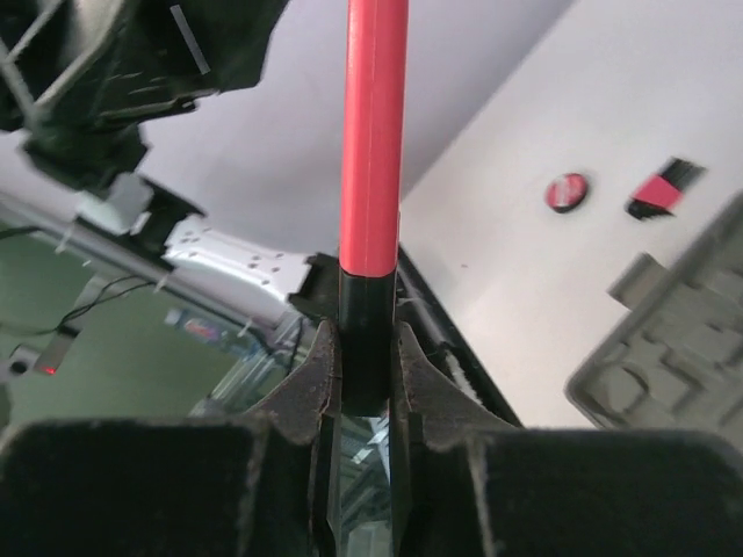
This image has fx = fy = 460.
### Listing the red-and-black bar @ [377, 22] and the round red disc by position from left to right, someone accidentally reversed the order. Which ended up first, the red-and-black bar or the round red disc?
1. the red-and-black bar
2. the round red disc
2

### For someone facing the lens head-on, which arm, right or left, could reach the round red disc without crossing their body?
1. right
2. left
2

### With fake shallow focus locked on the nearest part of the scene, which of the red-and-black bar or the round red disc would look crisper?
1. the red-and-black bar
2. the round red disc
1

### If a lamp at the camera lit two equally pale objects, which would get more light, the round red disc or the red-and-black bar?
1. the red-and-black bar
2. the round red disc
1

